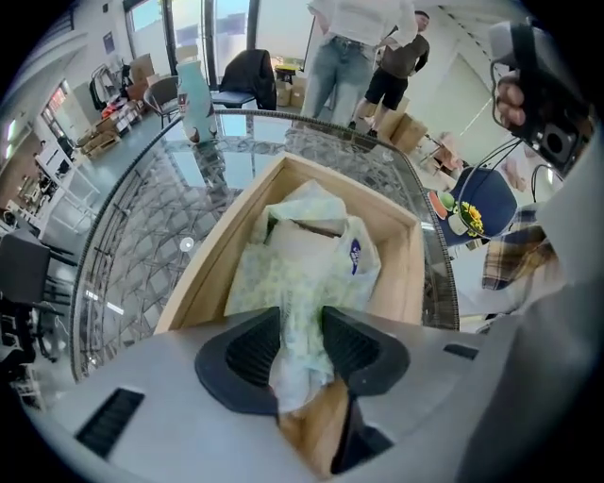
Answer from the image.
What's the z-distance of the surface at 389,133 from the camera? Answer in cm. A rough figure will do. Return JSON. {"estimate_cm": 195}
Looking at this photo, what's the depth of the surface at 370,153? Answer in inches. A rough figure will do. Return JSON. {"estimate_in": 11}
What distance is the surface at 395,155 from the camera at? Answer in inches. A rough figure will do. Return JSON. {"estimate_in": 12}
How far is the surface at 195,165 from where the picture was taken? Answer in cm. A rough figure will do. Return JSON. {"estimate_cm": 19}
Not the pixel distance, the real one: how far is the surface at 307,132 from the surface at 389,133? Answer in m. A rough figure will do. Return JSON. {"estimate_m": 2.83}
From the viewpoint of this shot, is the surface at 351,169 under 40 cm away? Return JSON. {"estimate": true}
